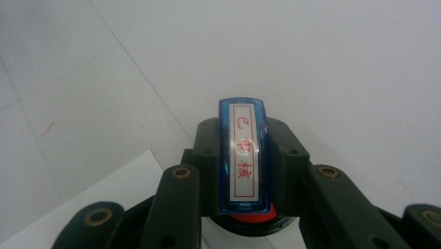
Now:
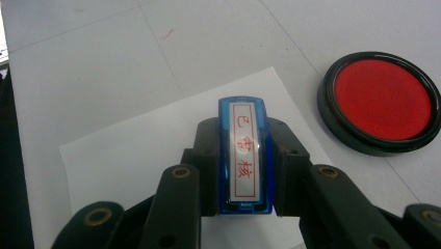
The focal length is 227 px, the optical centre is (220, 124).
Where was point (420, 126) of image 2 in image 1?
hidden
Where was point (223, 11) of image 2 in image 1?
[103, 93]
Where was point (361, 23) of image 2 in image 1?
[241, 81]
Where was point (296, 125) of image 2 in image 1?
hidden
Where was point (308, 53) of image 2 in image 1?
[188, 126]
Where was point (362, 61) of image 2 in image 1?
hidden
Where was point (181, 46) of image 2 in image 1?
[59, 141]
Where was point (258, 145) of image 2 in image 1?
moved
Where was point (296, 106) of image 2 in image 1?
hidden
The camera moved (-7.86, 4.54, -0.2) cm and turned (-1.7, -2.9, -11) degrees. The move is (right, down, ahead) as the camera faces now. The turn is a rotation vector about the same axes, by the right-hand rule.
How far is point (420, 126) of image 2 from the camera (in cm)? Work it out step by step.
Match in image 1: hidden, so can't triangulate
Depth by eye ≈ 12.9 cm
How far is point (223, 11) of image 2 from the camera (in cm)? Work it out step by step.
Match in image 1: (103, 93)
Lens distortion: small
Without the rotation = (103, 93) rotated by (1.7, 2.9, 11) degrees = (125, 67)
Parallax in x = 125 − 223 = -98 px
Pixels from centre = 125 − 220 = -95 px
Depth = (focal length × move right − pixels from centre × move ahead) / parallax = (227 × (-7.86) − (-95) × (-0.2)) / (-98) = (-1784.22 − 19) / (-98) = -1803.22 / (-98) = 18.4 cm
